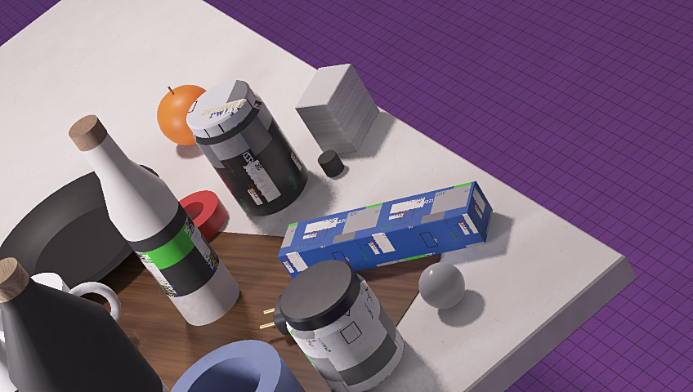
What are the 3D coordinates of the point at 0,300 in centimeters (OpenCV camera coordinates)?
(-25.0, 7.5, 127.2)

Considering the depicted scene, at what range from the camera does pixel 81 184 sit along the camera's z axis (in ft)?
6.379

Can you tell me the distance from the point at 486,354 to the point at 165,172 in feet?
1.919

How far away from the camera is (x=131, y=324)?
1726mm

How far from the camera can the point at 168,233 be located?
1.607 meters

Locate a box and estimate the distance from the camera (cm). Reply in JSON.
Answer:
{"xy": [391, 230], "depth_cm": 156.9}

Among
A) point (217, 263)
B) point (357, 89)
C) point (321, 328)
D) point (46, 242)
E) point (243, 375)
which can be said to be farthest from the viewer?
point (46, 242)

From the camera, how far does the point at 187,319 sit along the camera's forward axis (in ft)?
5.494

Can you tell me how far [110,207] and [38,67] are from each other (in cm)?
72.2

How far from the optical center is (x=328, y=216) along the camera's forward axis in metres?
1.633

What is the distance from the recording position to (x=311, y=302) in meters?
1.447

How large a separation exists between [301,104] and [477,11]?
1.652 metres

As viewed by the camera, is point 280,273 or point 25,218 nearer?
point 280,273

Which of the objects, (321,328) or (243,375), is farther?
(243,375)

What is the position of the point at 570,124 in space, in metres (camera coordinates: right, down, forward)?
(0.374, -0.119, 2.943)

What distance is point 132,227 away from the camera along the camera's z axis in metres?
1.596

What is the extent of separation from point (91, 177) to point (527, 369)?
2.213 feet

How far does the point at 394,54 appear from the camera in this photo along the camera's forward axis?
11.105ft
